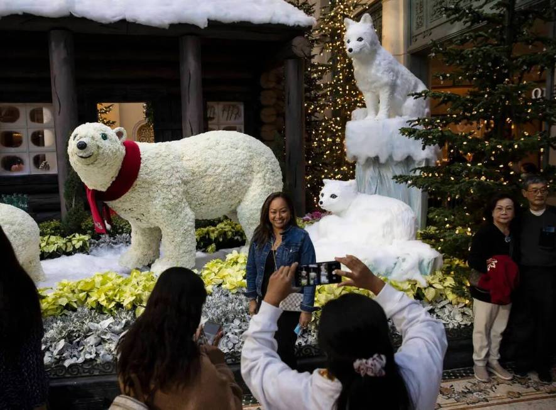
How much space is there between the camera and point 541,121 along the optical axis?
11.1 ft

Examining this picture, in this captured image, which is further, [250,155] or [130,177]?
[250,155]

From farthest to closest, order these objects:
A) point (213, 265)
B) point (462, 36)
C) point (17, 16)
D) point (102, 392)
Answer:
point (17, 16) → point (213, 265) → point (462, 36) → point (102, 392)

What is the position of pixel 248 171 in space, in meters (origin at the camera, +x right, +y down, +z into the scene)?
(-0.27, -0.30, 4.14)

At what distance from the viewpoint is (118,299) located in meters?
3.16

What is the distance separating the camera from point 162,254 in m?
4.92

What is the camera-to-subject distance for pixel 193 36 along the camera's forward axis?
566 cm

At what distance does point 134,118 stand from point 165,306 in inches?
578

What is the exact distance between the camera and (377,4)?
958 cm

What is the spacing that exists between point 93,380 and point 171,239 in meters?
1.42

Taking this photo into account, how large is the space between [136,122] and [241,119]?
7769 millimetres

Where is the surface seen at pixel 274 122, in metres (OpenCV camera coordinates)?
(-0.07, -1.45, 7.99)

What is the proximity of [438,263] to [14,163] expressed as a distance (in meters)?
6.94

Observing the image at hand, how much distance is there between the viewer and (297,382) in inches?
43.1

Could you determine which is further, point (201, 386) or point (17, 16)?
point (17, 16)

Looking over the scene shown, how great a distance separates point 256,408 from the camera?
2.52 metres

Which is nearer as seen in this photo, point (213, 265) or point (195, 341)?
point (195, 341)

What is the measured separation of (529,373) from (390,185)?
285 centimetres

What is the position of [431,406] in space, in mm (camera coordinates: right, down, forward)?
(377, 494, 1114)

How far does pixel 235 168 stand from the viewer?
402cm

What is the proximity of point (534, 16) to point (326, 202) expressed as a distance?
2084 millimetres

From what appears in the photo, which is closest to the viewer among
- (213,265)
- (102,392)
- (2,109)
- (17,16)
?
(102,392)

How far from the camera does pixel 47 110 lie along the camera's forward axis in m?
7.62
